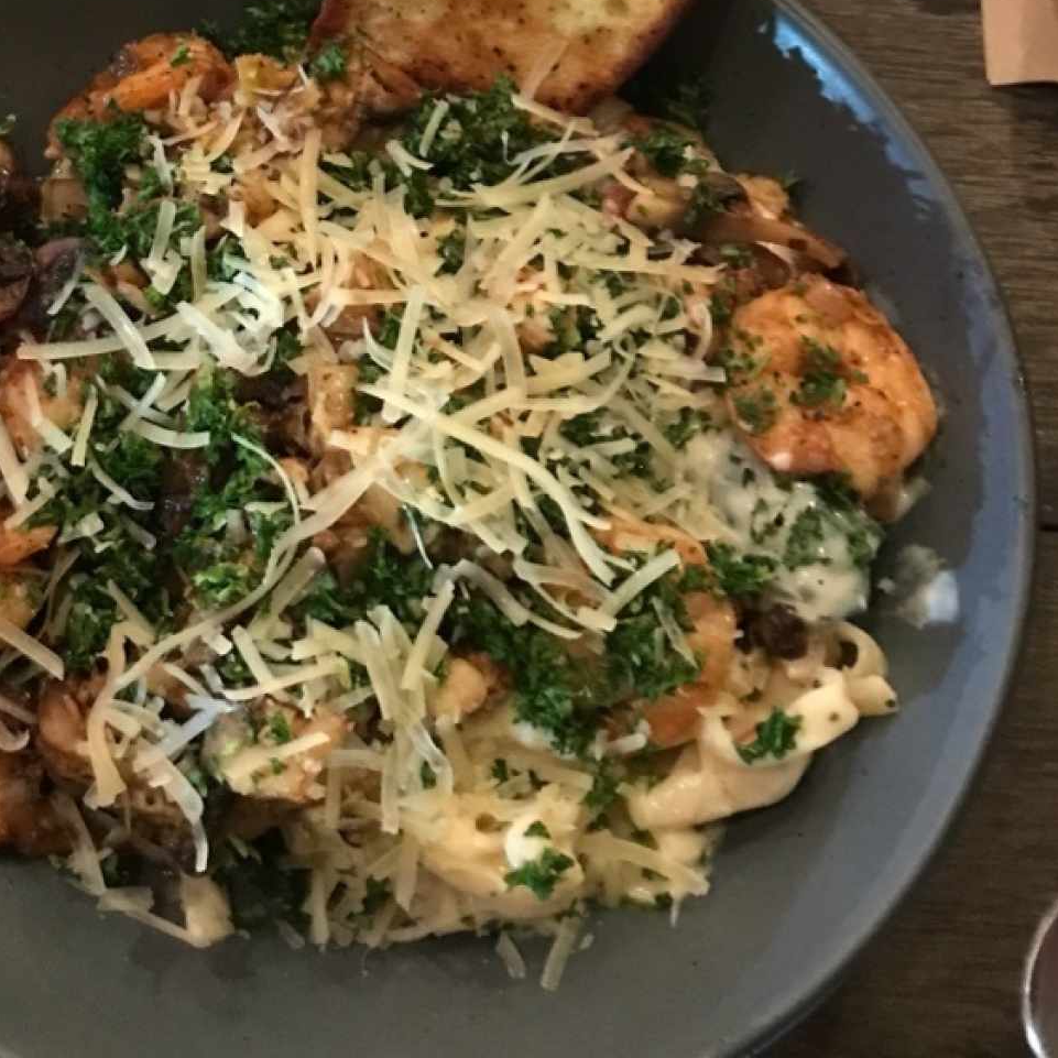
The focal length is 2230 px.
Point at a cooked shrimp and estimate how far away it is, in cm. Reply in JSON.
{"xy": [826, 386], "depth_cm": 43.4}
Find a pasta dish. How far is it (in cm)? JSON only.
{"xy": [360, 490], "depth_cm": 41.6}
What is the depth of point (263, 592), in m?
0.415
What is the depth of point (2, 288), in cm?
45.5
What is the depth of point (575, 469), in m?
0.425
